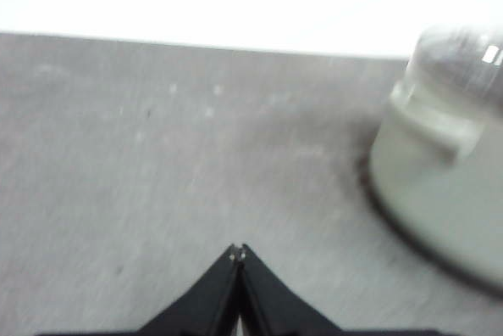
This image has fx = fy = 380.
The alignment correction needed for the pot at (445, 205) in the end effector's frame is 6 inches to the right and 2 inches down.
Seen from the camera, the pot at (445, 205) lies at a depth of 11 inches.
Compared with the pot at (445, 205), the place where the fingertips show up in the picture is lower.
